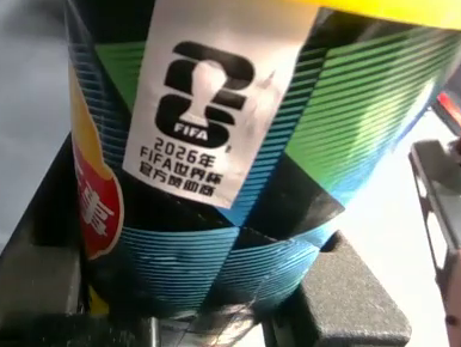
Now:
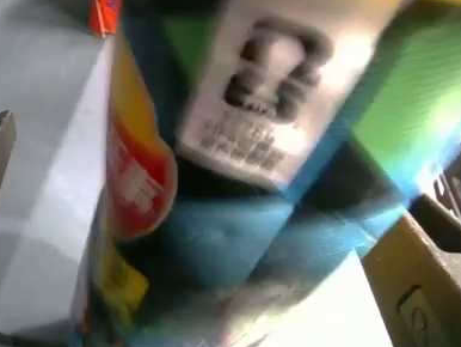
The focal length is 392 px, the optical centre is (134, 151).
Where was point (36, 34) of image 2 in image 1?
[32, 44]
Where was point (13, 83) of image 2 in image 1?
[12, 97]
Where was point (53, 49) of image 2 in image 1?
[49, 60]
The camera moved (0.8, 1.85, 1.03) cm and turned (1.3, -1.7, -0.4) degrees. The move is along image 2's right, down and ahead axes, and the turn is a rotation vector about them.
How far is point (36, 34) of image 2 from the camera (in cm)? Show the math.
In image 1: (32, 44)
Lens distortion: small
With the camera's turn undone = (32, 44) rotated by (-1.3, 1.7, 0.4) degrees = (46, 54)
Parallax in y = 54 - 34 = 20 px
Pixels from centre = 54 - 151 = -97 px
Depth = (focal length * move down - pixels from centre * move ahead) / parallax = (392 * 1.85 - (-97) * 1.03) / 20 = (725.2 - (-99.91)) / 20 = 825.11 / 20 = 41.3 cm
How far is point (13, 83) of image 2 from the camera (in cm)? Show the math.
In image 1: (12, 97)
Lens distortion: small
With the camera's turn undone = (12, 97) rotated by (-1.3, 1.7, 0.4) degrees = (25, 106)
Parallax in y = 106 - 83 = 23 px
Pixels from centre = 106 - 151 = -45 px
Depth = (focal length * move down - pixels from centre * move ahead) / parallax = (392 * 1.85 - (-45) * 1.03) / 23 = (725.2 - (-46.35)) / 23 = 771.55 / 23 = 33.5 cm
